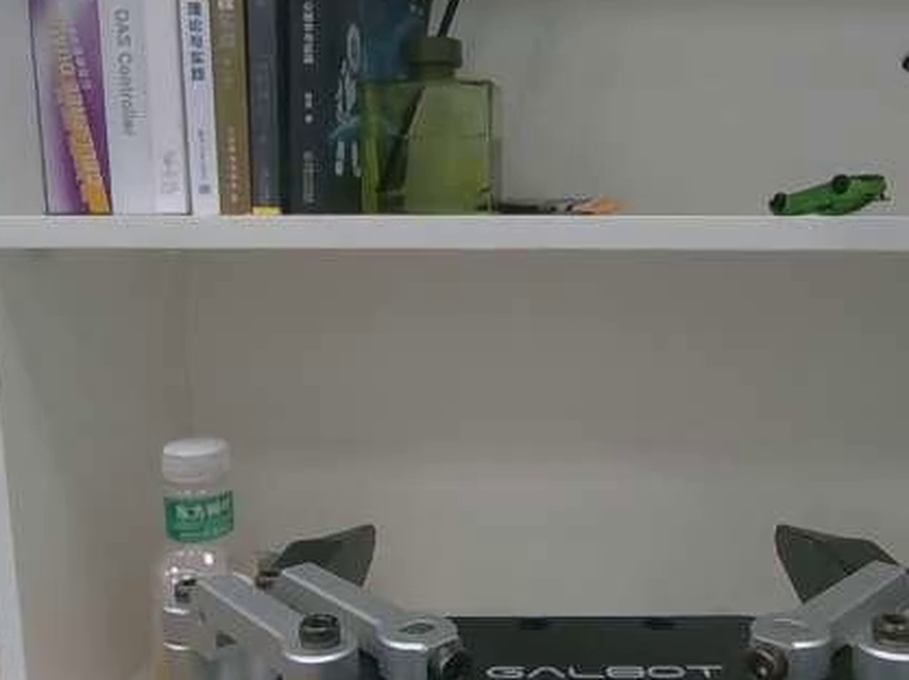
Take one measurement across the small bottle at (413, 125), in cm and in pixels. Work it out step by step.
Physical span ≈ 9.1 cm
Endpoints: (362, 125), (498, 125)
Span in the image = 498 − 362 = 136 px
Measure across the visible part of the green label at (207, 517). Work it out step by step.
Physical span ≈ 3.9 cm
Endpoints: (167, 521), (232, 516)
Span in the image = √((232 − 167)² + (521 − 516)²) = 65 px
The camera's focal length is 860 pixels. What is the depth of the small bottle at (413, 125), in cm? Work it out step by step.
Distance from the camera = focal length × physical span ÷ span in the image = 860 × 9.1 ÷ 136 = 57.5 cm
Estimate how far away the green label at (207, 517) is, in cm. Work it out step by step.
Distance from the camera = focal length × physical span ÷ span in the image = 860 × 3.9 ÷ 65 = 51.6 cm
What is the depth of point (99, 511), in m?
0.60
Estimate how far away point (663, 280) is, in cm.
71.0
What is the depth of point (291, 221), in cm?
47.2
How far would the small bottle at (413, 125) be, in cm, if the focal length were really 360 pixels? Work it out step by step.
Distance from the camera = focal length × physical span ÷ span in the image = 360 × 9.1 ÷ 136 = 24.1 cm
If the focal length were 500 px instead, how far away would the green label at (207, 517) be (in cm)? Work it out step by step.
Distance from the camera = focal length × physical span ÷ span in the image = 500 × 3.9 ÷ 65 = 30.0 cm
